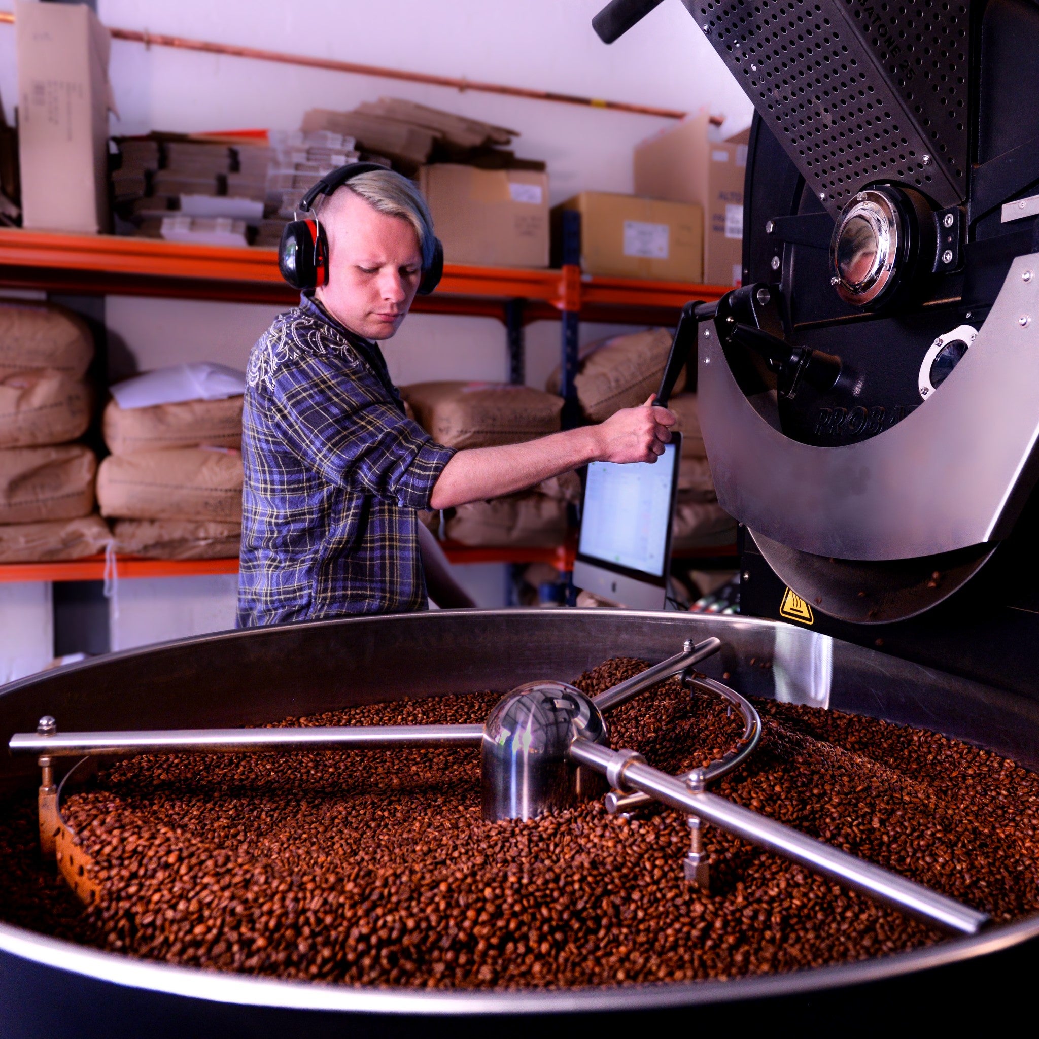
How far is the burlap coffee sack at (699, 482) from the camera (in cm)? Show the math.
Endpoints: (696, 457), (696, 501)
Actual size ≈ 12.3 cm
Apparent size = 501 - 457 = 44 px
Focal length ≈ 860 px
Distance = focal length × actual size / apparent size = 860 × 12.3 / 44 = 240.4 cm
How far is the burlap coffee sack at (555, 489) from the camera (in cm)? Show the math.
Endpoints: (534, 489), (581, 488)
Actual size ≈ 12.7 cm
Apparent size = √((581 - 534)² + (489 - 488)²) = 47 px
Distance = focal length × actual size / apparent size = 860 × 12.7 / 47 = 232.4 cm
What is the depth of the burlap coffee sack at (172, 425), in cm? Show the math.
Endpoints: (102, 427), (242, 423)
Actual size ≈ 32.9 cm
Apparent size = √((242 - 102)² + (427 - 423)²) = 140 px
Distance = focal length × actual size / apparent size = 860 × 32.9 / 140 = 202.1 cm
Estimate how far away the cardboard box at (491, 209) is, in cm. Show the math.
Endpoints: (420, 187), (548, 187)
Actual size ≈ 33.8 cm
Apparent size = 548 - 420 = 128 px
Distance = focal length × actual size / apparent size = 860 × 33.8 / 128 = 227.1 cm
